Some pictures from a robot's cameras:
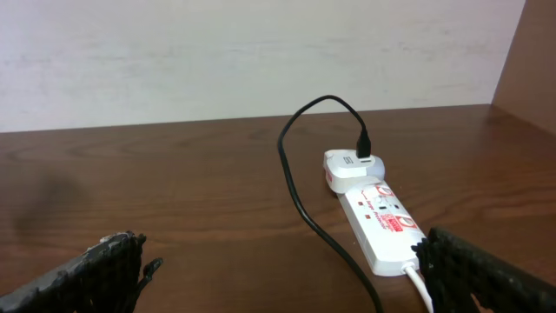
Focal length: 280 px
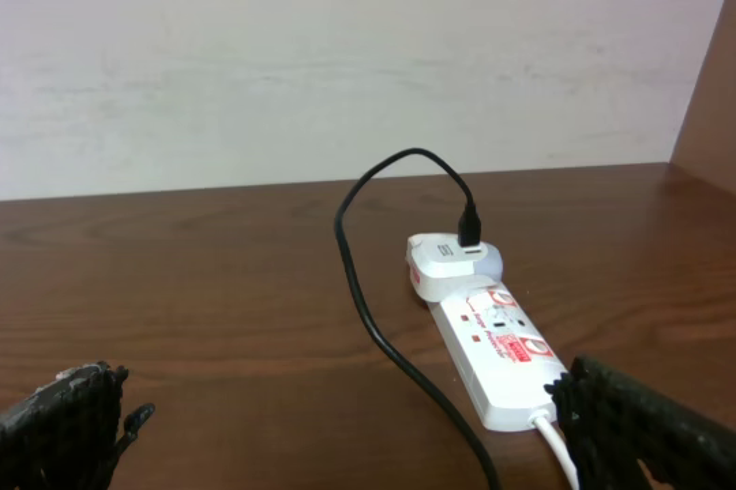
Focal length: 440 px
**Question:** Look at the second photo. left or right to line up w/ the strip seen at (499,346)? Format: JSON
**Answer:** {"estimate": "right"}

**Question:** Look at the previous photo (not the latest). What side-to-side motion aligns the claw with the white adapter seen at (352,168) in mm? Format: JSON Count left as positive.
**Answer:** {"left_mm": -93}

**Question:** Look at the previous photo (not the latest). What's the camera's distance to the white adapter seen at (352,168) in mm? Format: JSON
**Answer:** {"estimate_mm": 349}

